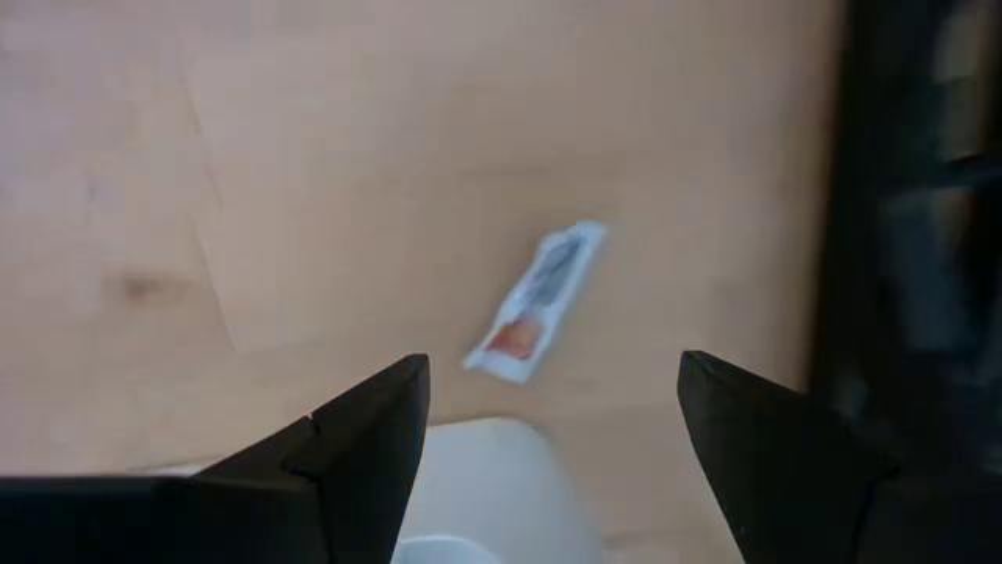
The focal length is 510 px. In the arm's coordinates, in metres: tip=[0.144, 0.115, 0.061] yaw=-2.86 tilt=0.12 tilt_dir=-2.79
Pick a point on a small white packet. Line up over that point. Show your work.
Small white packet: at (509, 351)
Where the gripper would land: (509, 268)
Gap right in the picture ≈ -0.001 m
Gap up in the picture ≈ -0.031 m
Picture right, in the arm's axes = (cos(yaw), sin(yaw)) = (cos(-2.86), sin(-2.86)) = (-0.961, -0.278)
Picture up, in the arm's axes = (-sin(yaw), cos(yaw)) = (0.278, -0.961)
Move = gap right × picture right + gap up × picture up = -0.001 × (-0.961, -0.278) + (-0.031) × (0.278, -0.961) = (-0.008, 0.030) m
Goal = tip + move = (0.144, 0.115) + (-0.008, 0.030) = (0.136, 0.145) m
Distance to move = √((-0.008)² + 0.030²) = 0.031 m
Lined up already (within 0.02 m)? 0.031 ≥ 0.02, so no
